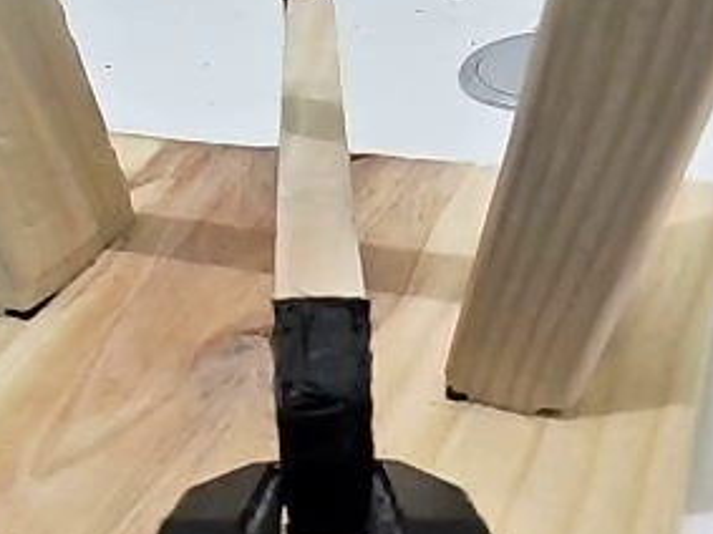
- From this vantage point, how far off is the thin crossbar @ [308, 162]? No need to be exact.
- 14 cm or so.
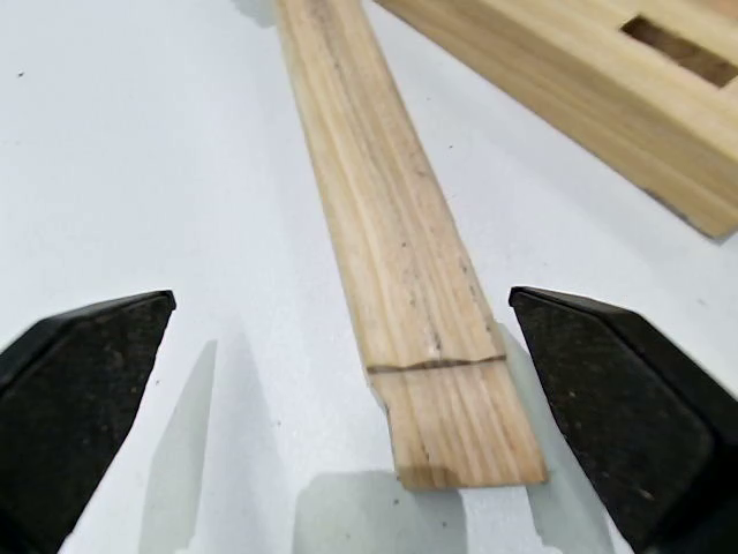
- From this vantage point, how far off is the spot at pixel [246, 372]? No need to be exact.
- 11 cm or so.
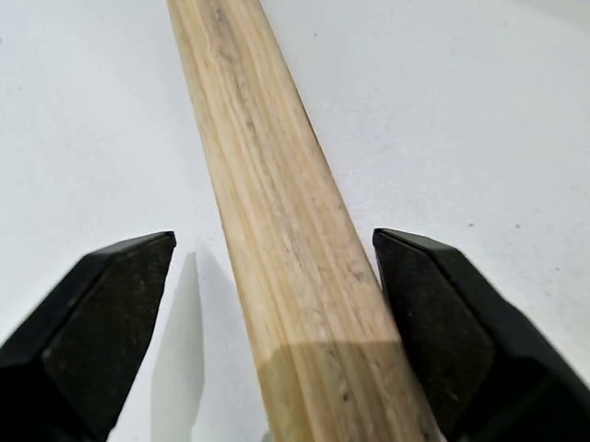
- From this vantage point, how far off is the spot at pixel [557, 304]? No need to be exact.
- 9 cm or so.
